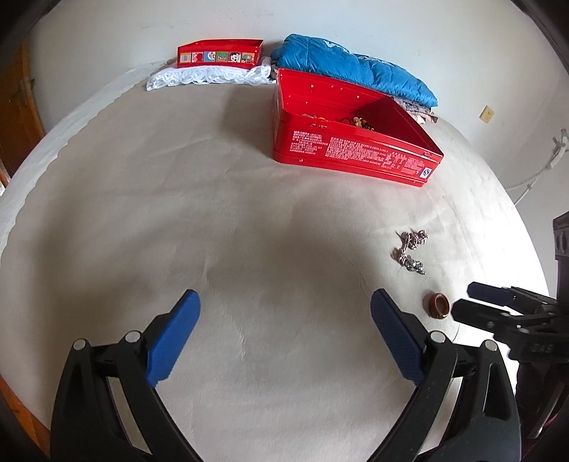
**How much larger is the depth of point <390, 105> than that of point <463, 301>?**
Around 25.0 cm deeper.

**Distance, the folded blue quilted jacket at <349, 67> to the smaller red tin at <221, 53>?**
roughly 33.0 cm

**Estimate depth: the smaller red tin at <221, 53>.**
Close to 40.2 cm.

